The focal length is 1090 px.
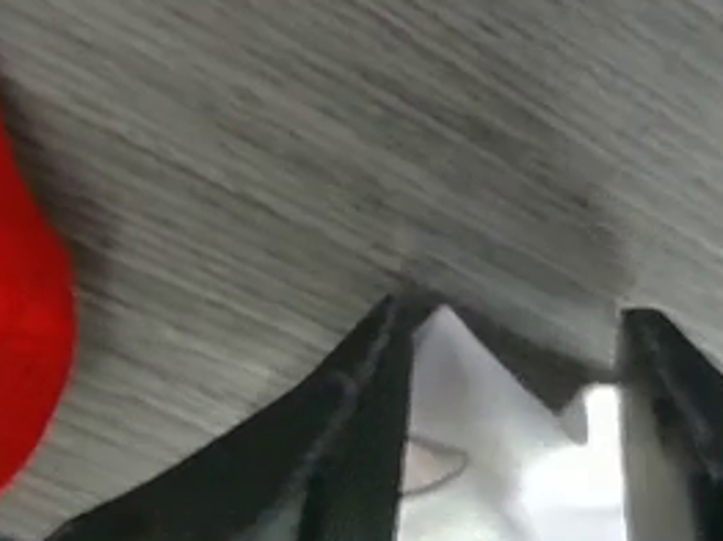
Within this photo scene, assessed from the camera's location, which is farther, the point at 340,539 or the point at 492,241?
the point at 492,241

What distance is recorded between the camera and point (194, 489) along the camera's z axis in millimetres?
87

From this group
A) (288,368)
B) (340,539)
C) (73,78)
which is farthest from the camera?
(288,368)

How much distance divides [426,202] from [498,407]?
1.33 inches

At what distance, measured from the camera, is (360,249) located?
0.492 feet

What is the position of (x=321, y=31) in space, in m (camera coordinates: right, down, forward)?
(-0.005, -0.030, 0.136)

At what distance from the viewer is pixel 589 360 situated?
161 millimetres

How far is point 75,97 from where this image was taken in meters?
0.138

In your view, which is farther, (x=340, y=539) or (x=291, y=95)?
(x=291, y=95)

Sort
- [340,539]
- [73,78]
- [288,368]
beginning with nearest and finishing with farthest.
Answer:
[340,539]
[73,78]
[288,368]

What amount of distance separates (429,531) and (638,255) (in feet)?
0.177

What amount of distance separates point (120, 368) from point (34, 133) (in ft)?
0.115

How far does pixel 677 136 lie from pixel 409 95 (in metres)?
0.038

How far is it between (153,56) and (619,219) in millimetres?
66

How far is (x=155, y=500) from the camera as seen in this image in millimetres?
84

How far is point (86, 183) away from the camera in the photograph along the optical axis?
0.143m

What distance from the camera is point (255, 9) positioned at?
0.134 metres

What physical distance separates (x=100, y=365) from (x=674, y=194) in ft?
0.271

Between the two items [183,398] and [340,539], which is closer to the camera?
[340,539]

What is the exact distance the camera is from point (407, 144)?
0.143 m

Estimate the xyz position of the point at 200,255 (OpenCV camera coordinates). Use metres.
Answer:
(-0.021, -0.002, 0.149)

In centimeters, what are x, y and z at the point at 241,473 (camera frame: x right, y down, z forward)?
(-0.9, 1.6, 9.0)

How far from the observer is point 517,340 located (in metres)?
0.158
